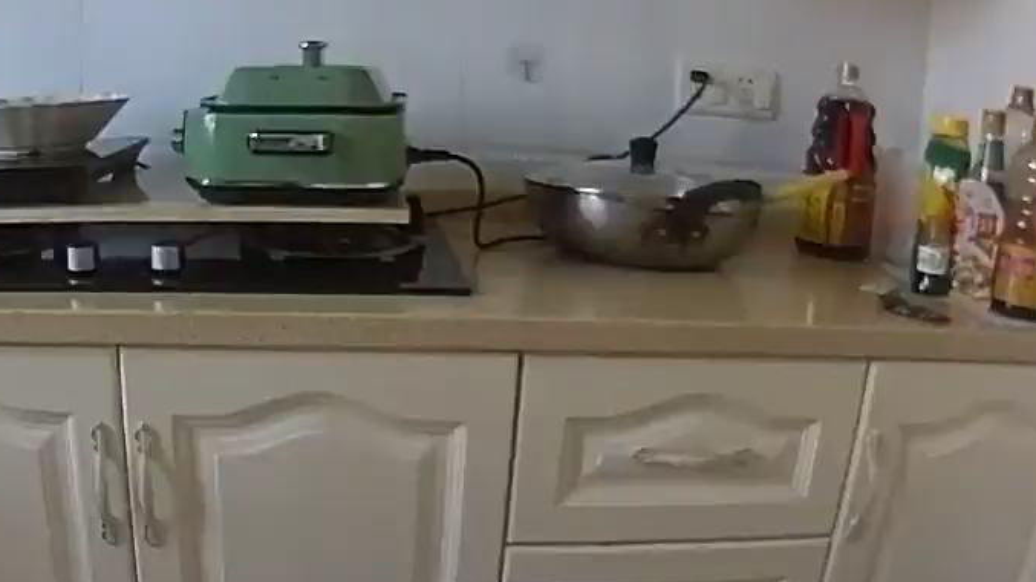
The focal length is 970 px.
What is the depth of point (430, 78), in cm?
136.7
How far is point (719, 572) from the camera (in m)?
1.02
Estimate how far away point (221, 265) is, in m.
1.06
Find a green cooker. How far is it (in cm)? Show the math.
Location: (291, 127)
Endpoints: (179, 121), (402, 118)
Size in the image = √((402 − 179)² + (121 − 118)²) = 223 px
True size ≈ 23.8 cm
Depth = focal length × true size / size in the image = 970 × 23.8 / 223 = 103.5 cm
